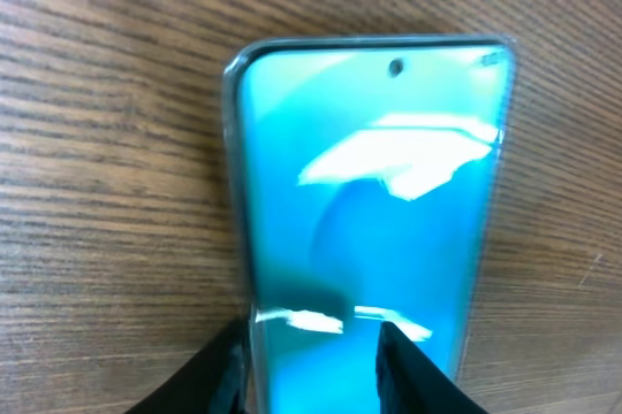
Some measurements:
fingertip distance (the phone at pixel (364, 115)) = 57 mm
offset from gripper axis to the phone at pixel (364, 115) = right by 10 mm, then up by 55 mm
